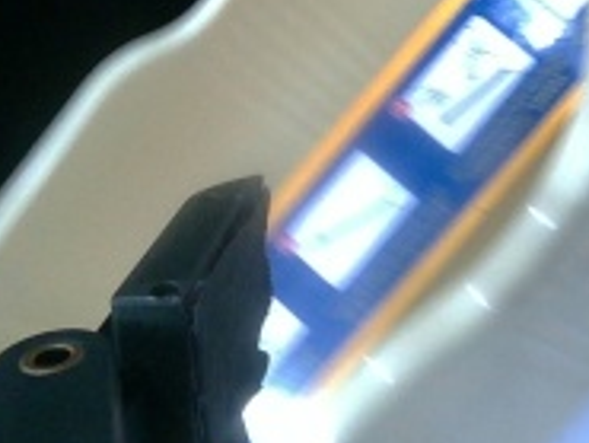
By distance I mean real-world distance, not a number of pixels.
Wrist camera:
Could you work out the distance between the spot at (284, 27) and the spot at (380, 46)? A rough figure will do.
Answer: Approximately 5 centimeters.
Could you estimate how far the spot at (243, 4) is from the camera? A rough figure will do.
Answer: It's about 27 centimeters away.
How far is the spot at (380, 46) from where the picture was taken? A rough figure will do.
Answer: The depth is 31 centimeters.
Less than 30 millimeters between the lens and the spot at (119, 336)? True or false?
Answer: false
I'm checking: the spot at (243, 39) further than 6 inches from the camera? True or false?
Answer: true
